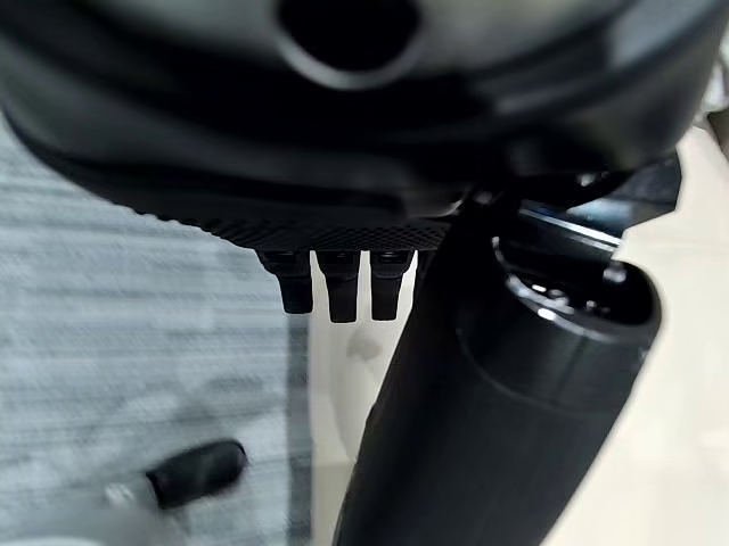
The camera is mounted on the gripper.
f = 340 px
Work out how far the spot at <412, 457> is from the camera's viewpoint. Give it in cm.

Maybe 8.5 centimeters.

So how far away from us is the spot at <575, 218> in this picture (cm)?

The depth is 6.7 centimeters.

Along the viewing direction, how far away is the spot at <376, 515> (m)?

It's about 0.095 meters away.

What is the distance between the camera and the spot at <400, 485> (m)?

Around 0.089 meters.

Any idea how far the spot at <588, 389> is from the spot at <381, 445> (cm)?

It comes to 5.4 centimeters.

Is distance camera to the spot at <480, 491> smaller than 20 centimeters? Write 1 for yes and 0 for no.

1

